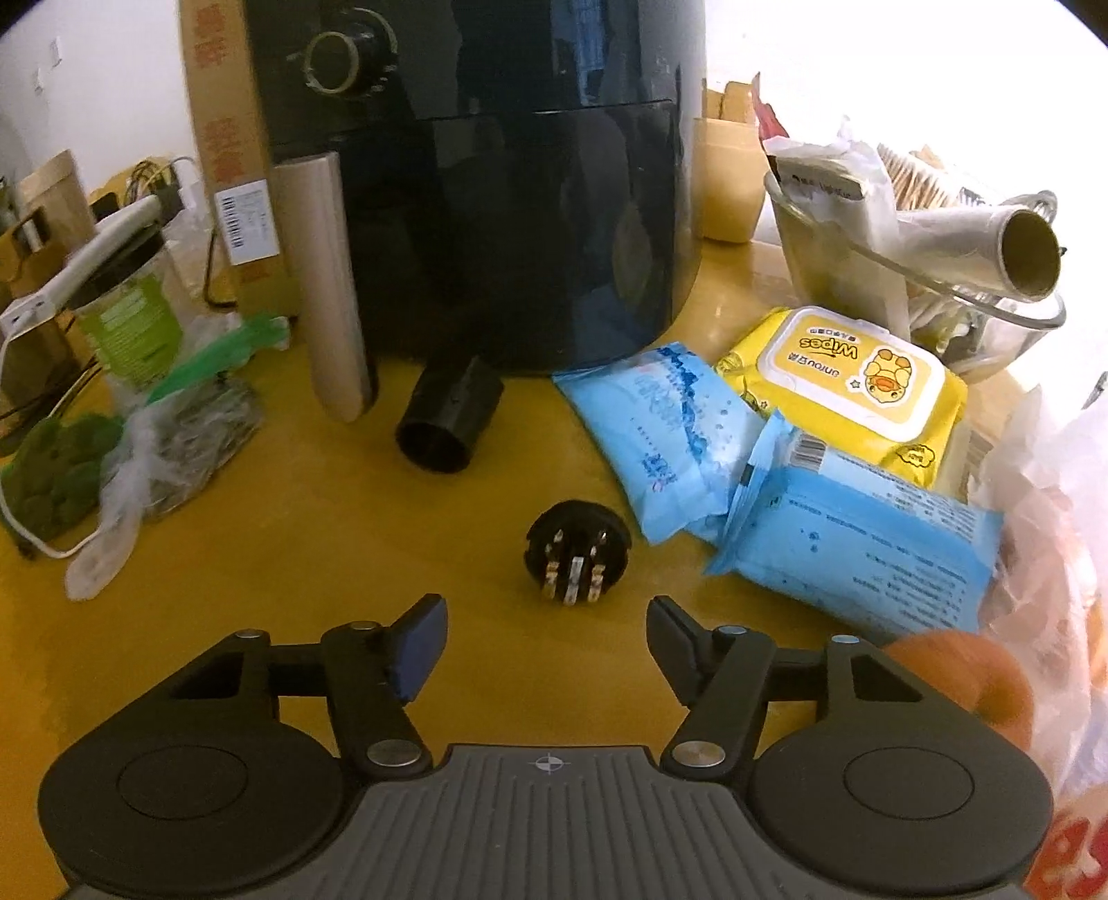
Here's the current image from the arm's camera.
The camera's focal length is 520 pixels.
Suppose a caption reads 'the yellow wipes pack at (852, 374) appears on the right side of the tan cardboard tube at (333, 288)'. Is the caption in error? no
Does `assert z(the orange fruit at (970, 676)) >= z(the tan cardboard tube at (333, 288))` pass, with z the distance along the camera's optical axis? no
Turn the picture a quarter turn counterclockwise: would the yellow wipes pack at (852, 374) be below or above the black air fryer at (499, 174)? above
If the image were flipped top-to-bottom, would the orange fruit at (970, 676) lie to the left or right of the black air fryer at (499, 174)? right
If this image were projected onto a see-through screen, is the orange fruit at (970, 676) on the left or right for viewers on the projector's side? right
